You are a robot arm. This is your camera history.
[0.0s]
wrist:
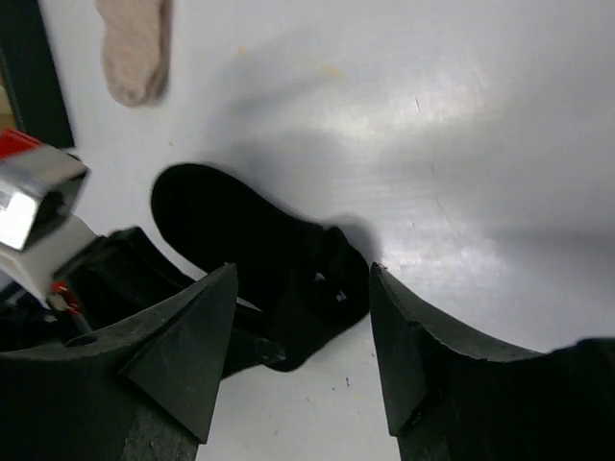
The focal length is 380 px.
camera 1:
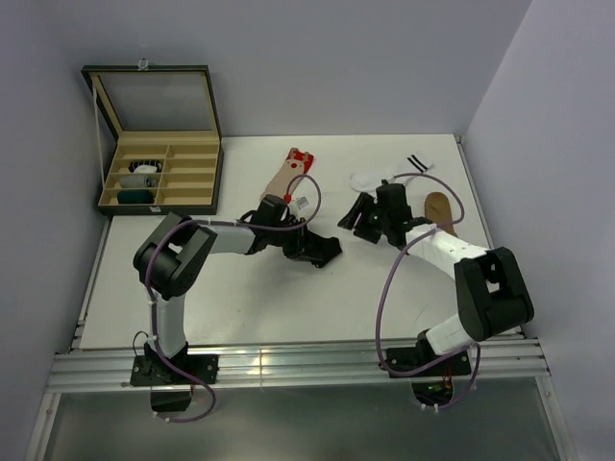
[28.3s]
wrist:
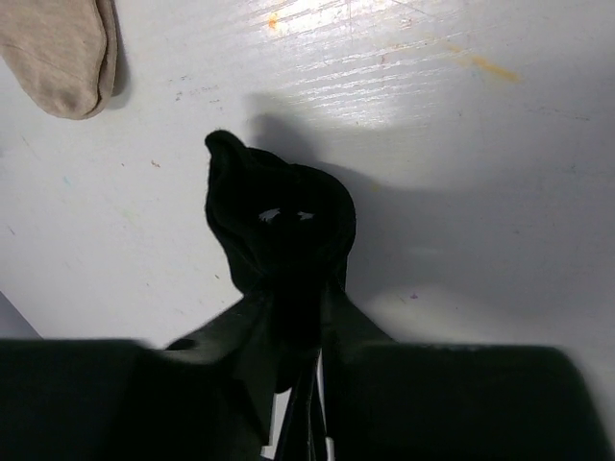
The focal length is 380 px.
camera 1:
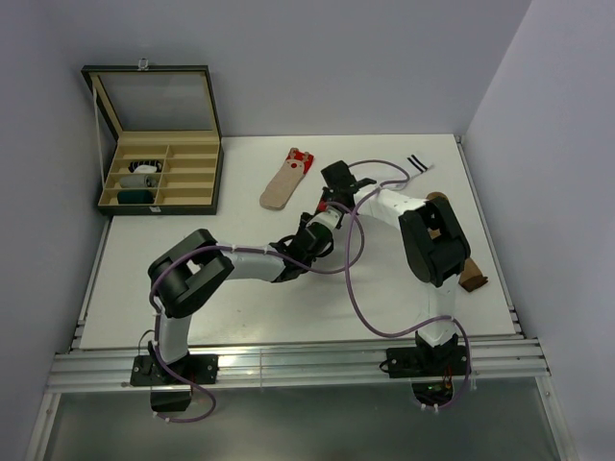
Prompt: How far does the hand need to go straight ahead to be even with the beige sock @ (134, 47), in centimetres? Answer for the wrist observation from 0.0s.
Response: 21.0 cm

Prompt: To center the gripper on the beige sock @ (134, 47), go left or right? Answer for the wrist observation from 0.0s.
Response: left

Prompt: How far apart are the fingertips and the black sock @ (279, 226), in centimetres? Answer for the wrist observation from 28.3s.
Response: 2.4 cm

